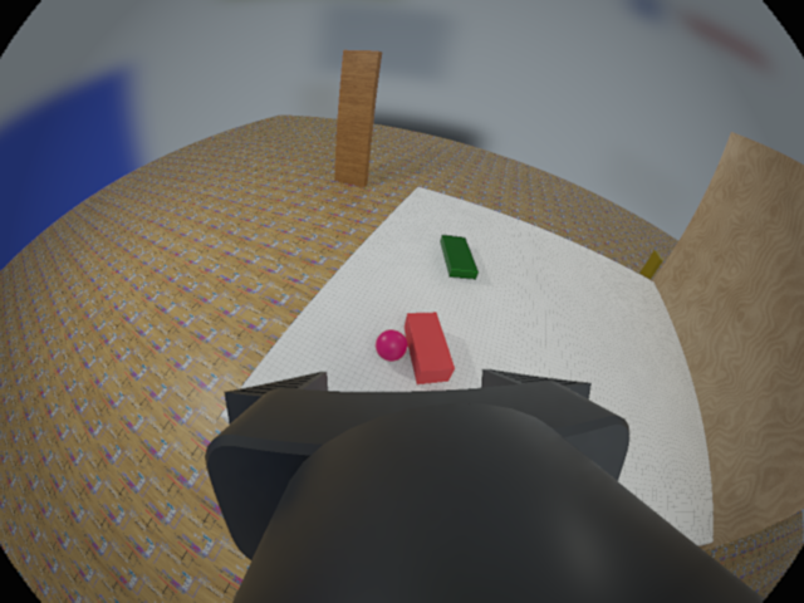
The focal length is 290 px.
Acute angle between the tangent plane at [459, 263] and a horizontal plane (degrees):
1 degree
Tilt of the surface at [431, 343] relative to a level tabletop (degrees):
0 degrees
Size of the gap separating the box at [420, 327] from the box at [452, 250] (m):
0.128 metres
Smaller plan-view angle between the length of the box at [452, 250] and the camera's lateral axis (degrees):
87 degrees
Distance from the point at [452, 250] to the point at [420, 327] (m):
0.229 metres
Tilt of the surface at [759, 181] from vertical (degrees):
0 degrees
